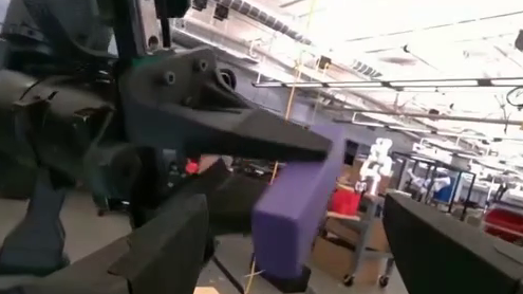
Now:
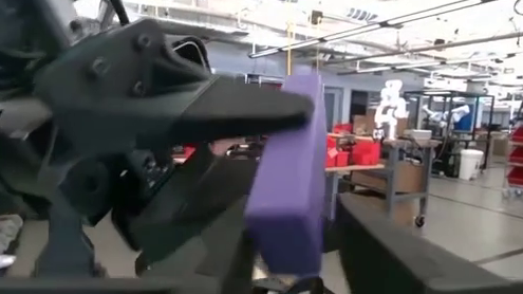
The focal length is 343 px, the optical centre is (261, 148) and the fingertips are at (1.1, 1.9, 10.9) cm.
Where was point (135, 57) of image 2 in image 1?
[191, 76]
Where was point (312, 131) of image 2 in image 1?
[324, 166]
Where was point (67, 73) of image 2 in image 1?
[142, 76]
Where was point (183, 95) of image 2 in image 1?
[229, 116]
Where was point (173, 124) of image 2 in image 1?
[218, 137]
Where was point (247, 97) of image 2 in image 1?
[282, 130]
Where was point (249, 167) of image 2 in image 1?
[259, 188]
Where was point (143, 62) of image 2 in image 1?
[195, 81]
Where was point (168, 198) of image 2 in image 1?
[183, 200]
